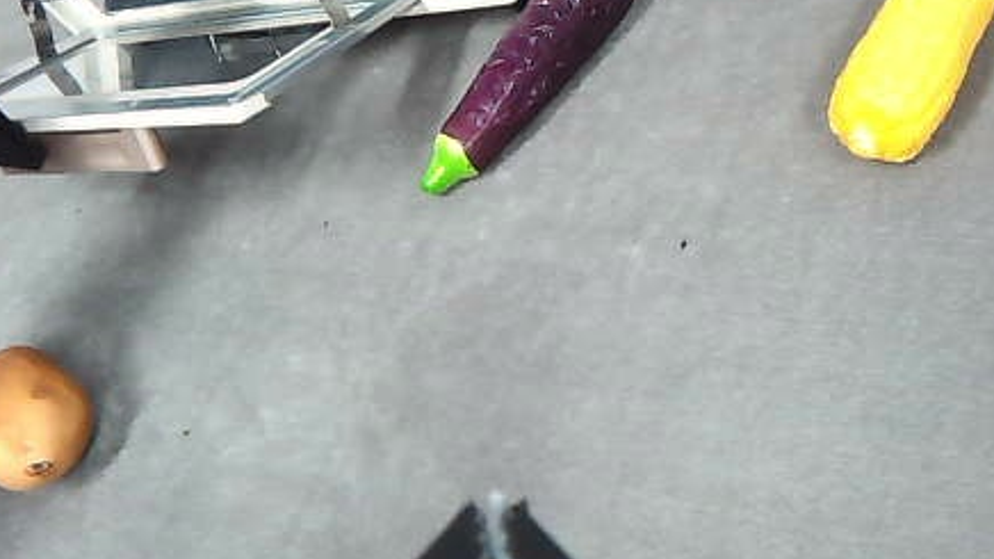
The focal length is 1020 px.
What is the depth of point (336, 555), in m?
0.460
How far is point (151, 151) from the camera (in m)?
0.540
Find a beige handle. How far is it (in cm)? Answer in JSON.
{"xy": [99, 151], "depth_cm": 54.9}
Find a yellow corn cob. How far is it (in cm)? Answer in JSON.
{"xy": [922, 33], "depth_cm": 41.5}
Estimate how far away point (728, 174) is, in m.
0.472
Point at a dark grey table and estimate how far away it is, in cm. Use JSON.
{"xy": [712, 377], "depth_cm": 42.4}
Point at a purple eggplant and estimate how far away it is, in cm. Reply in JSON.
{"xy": [530, 58], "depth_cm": 52.5}
